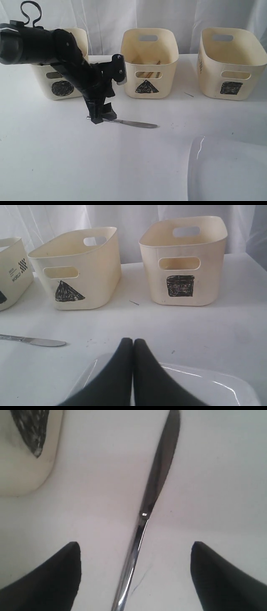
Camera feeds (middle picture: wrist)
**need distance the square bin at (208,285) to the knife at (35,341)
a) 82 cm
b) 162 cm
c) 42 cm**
c

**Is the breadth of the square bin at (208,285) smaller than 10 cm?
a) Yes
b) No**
b

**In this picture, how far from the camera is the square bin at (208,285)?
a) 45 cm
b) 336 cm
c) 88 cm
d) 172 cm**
a

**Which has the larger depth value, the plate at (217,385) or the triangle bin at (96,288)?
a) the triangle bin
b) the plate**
a

